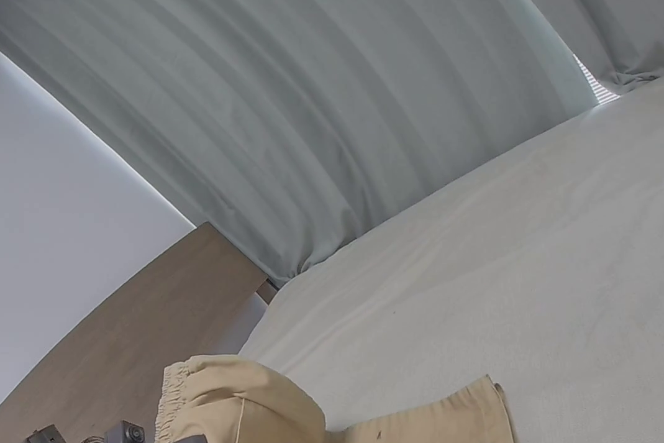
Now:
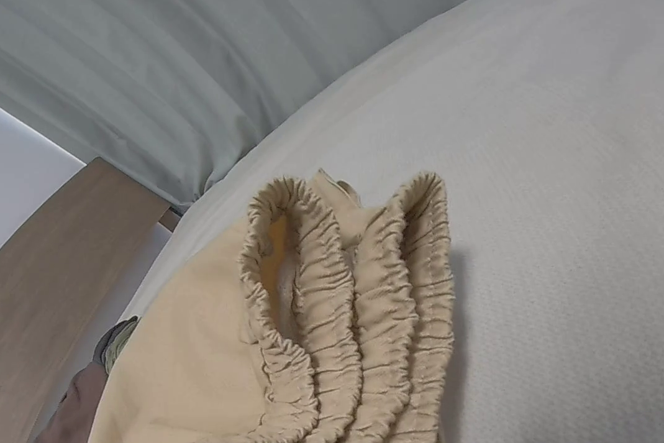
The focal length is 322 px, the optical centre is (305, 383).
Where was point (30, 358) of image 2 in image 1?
[127, 402]
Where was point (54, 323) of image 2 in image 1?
[154, 374]
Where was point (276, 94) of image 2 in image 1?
[380, 194]
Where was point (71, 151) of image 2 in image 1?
[183, 212]
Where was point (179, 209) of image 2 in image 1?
[276, 283]
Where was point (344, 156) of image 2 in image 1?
[483, 331]
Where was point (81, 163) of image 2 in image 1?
[191, 225]
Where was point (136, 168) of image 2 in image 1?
[241, 238]
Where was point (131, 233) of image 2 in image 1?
[231, 299]
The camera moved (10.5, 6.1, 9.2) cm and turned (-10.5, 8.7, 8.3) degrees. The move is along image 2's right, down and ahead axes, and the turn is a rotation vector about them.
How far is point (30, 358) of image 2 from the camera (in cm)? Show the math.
Match in image 1: (127, 402)
Lens distortion: too large to triangulate
Depth by eye ≈ 76.3 cm
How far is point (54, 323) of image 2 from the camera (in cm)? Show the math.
Match in image 1: (154, 374)
Lens distortion: too large to triangulate
Depth by eye ≈ 83.6 cm
